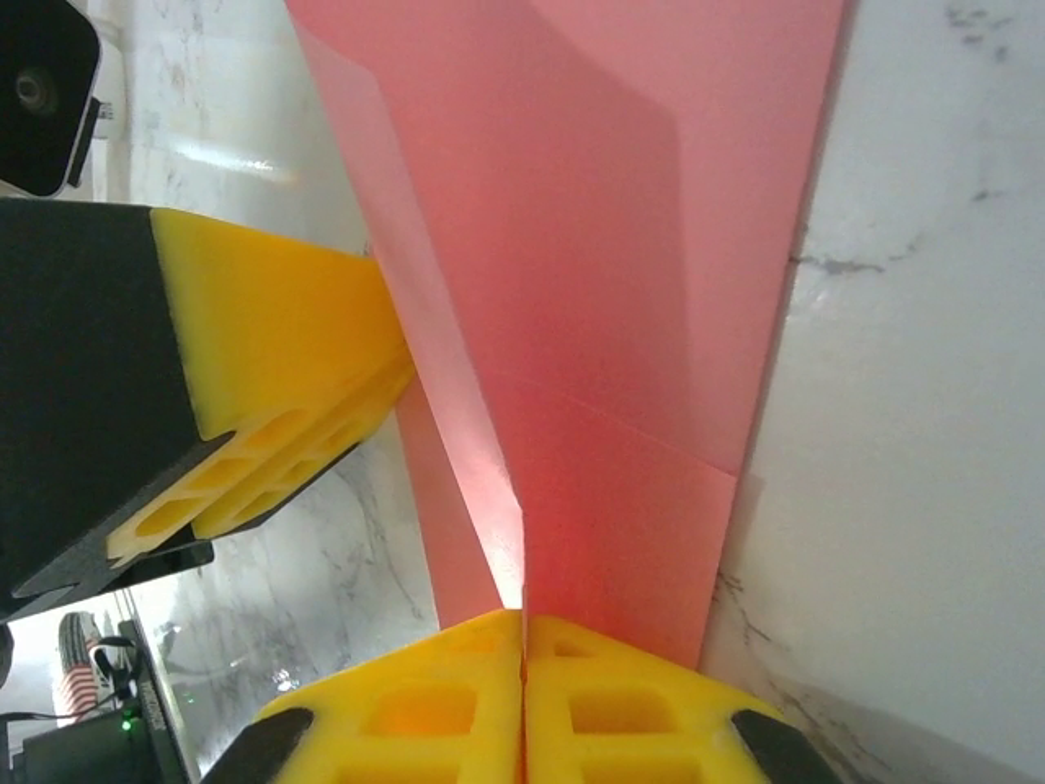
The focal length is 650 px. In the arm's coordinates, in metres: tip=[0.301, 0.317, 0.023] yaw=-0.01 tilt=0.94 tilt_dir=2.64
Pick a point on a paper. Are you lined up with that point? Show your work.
Paper: at (637, 244)
Going straight down, the gripper lands at: (572, 629)
Gap right in the picture: about 0.013 m
Gap up in the picture: about 0.056 m
Picture right, in the arm's axes = (cos(yaw), sin(yaw)) = (cos(-0.01), sin(-0.01)) = (1.000, -0.010)
Picture up, in the arm's axes = (-sin(yaw), cos(yaw)) = (0.010, 1.000)
Move = gap right * picture right + gap up * picture up = 0.013 * (1.000, -0.010) + 0.056 * (0.010, 1.000) = (0.014, 0.056) m
New position = tip + move = (0.301, 0.317) + (0.014, 0.056) = (0.315, 0.373) m
Distance to move = sqrt(0.014^2 + 0.056^2) = 0.058 m
Lined up (within 0.02 m)? 0.058 >= 0.02, so no
